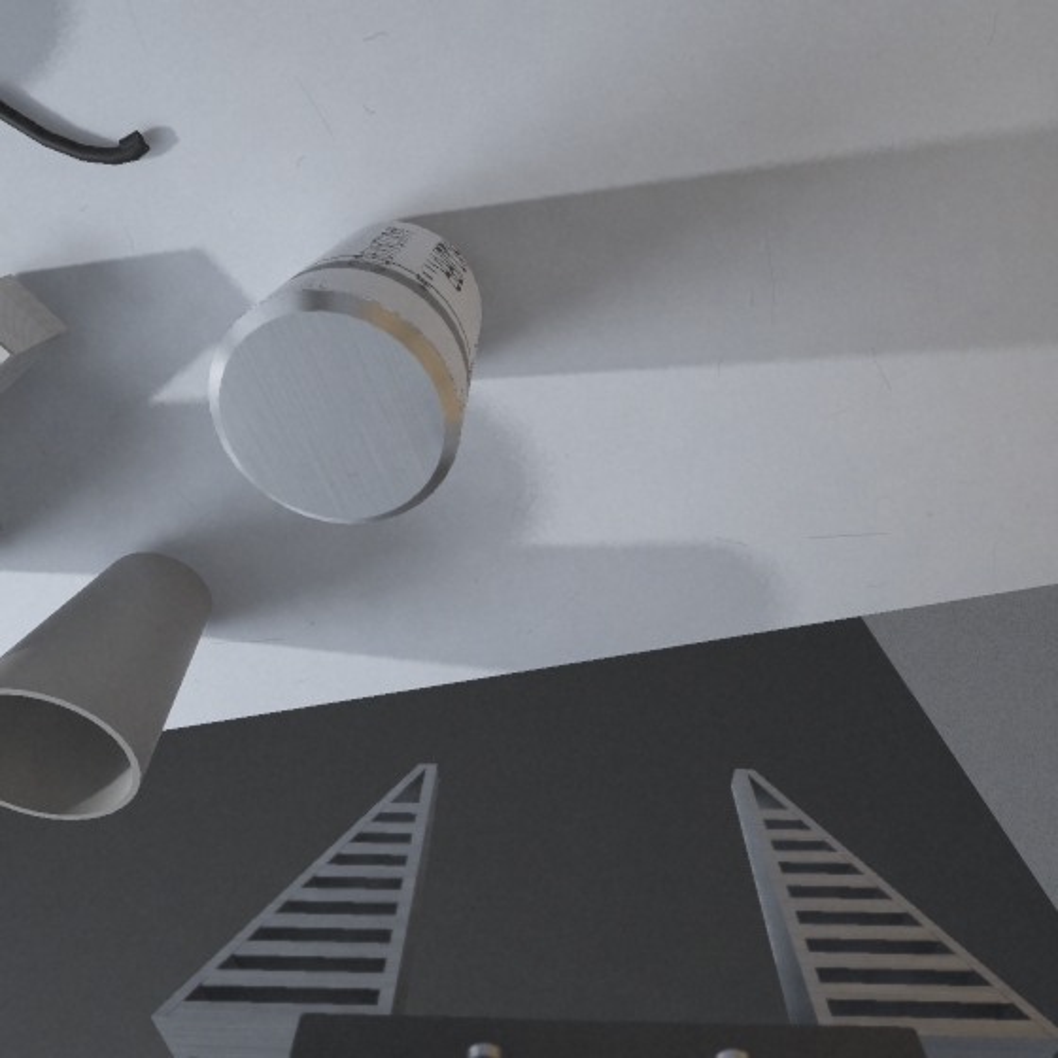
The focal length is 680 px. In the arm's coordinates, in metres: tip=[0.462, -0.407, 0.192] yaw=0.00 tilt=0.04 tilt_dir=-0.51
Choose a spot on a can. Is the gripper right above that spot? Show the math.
Can: at (352, 376)
Spot straight below the gripper: (550, 422)
Error right in the picture ≈ -0.055 m
Error up in the picture ≈ 0.064 m
Picture right, in the arm's axes = (cos(yaw), sin(yaw)) = (cos(0.00), sin(0.00)) = (1.000, 0.000)
Picture up, in the arm's axes = (-sin(yaw), cos(yaw)) = (0.000, 1.000)
Move = error right × picture right + error up × picture up = -0.055 × (1.000, 0.000) + 0.064 × (0.000, 1.000) = (-0.055, 0.064) m
Goal = tip + move = (0.462, -0.407) + (-0.055, 0.064) = (0.407, -0.343) m
Distance to move = √((-0.055)² + 0.064²) = 0.084 m
Lined up (within 0.02 m)? 0.084 ≥ 0.02, so no
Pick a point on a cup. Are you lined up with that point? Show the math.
Cup: at (99, 675)
Spot straight below the gripper: (550, 422)
Error right in the picture ≈ -0.180 m
Error up in the picture ≈ -0.069 m
Picture right, in the arm's axes = (cos(yaw), sin(yaw)) = (cos(0.00), sin(0.00)) = (1.000, 0.000)
Picture up, in the arm's axes = (-sin(yaw), cos(yaw)) = (0.000, 1.000)
Move = error right × picture right + error up × picture up = -0.180 × (1.000, 0.000) + (-0.069) × (0.000, 1.000) = (-0.180, -0.069) m
Goal = tip + move = (0.462, -0.407) + (-0.180, -0.069) = (0.282, -0.476) m
Distance to move = √((-0.180)² + (-0.069)²) = 0.193 m
Lined up (within 0.02 m)? 0.193 ≥ 0.02, so no
